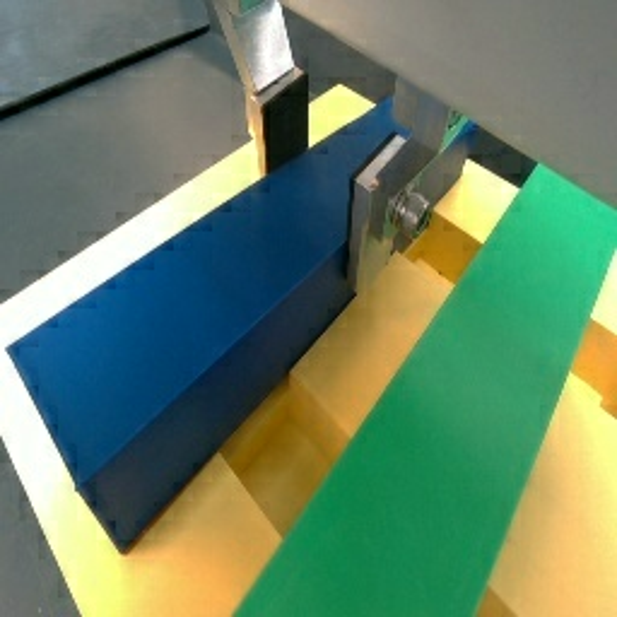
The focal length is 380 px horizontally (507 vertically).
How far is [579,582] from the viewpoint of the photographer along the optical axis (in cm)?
10.5

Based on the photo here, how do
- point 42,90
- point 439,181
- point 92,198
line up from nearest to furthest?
point 439,181, point 92,198, point 42,90

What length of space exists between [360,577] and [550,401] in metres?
0.064

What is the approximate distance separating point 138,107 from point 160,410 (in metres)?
0.312

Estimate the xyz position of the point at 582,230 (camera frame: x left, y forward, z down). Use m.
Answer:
(-0.106, 0.140, -0.022)

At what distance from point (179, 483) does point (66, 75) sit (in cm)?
34.9

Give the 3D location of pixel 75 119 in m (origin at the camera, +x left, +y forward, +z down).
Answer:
(0.194, 0.320, -0.122)

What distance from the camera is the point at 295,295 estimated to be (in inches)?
4.40

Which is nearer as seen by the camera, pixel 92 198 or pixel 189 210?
pixel 189 210

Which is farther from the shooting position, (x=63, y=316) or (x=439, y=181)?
(x=439, y=181)

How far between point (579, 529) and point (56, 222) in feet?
0.992

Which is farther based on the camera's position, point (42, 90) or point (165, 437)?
point (42, 90)

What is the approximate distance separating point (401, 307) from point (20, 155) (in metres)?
0.308

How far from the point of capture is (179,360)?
0.094 m

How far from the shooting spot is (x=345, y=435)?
0.419 ft

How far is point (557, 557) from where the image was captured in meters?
0.108

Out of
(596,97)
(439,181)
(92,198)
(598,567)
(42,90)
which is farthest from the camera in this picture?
(42,90)

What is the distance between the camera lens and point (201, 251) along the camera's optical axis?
11.5 centimetres

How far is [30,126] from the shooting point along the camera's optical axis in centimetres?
31.2

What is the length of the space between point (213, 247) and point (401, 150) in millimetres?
60

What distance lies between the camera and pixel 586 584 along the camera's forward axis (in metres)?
0.105

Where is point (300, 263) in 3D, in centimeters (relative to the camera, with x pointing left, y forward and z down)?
(0.0, 11.5, -1.0)

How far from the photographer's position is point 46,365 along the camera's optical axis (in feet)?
0.300
